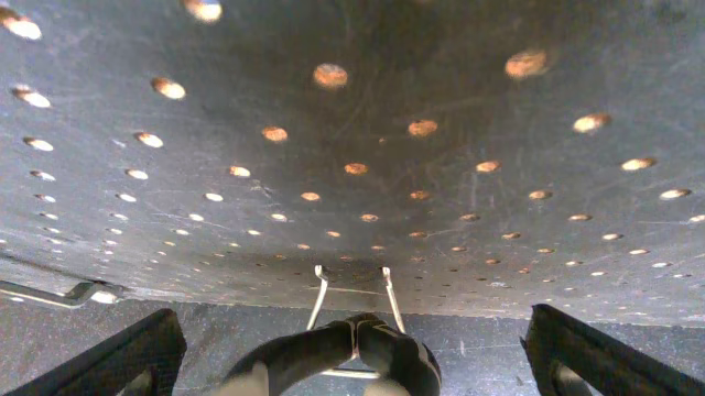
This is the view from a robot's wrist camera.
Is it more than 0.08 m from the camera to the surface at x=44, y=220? yes
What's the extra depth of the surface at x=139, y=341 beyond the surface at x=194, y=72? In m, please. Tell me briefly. Approximately 0.034 m.
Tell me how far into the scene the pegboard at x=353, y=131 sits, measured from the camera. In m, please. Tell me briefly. 0.060 m, roughly.
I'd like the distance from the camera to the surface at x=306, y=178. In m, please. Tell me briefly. Roughly 0.078 m.
